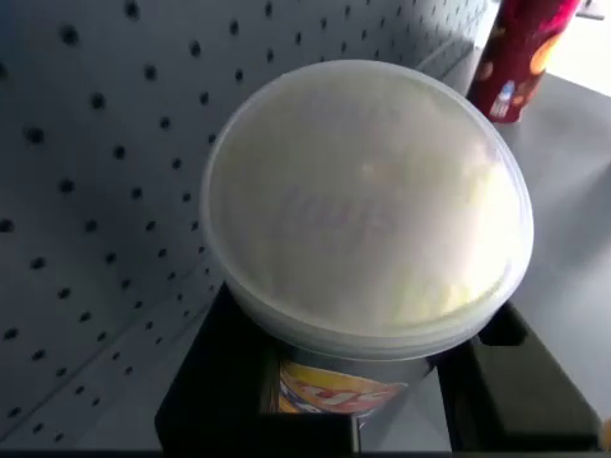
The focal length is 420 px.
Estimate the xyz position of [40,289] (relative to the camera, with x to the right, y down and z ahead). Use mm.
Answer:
(-121, 28, 193)

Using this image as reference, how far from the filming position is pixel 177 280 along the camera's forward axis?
269 mm

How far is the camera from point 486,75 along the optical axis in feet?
1.276

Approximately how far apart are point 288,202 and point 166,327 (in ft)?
0.789

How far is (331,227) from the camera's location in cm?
6.7

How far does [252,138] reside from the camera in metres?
0.076

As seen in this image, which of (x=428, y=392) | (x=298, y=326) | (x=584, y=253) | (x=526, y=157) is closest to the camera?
(x=298, y=326)

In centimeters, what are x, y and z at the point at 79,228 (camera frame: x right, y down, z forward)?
(-10.2, 0.0, 19.1)

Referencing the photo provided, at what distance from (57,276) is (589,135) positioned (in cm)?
49.0

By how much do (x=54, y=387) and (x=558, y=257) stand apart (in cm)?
35.9

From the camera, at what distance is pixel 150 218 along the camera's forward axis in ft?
0.726

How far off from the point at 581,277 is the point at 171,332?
1.011 ft

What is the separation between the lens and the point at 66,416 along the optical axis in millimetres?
242

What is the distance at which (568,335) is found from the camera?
27.8 centimetres

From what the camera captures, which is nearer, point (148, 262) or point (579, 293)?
point (148, 262)

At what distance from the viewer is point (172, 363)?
28.4cm

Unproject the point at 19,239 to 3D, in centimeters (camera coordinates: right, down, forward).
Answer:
(-11.7, 0.4, 17.3)

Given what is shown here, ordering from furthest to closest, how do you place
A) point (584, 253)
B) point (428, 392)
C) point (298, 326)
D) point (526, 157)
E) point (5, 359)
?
point (526, 157) → point (584, 253) → point (428, 392) → point (5, 359) → point (298, 326)

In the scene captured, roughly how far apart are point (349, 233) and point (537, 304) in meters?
0.286

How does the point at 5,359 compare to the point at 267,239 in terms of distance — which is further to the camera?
the point at 5,359

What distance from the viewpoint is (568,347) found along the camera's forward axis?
27.3cm

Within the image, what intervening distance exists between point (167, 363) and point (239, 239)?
0.246 meters

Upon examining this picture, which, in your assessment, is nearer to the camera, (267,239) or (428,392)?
(267,239)
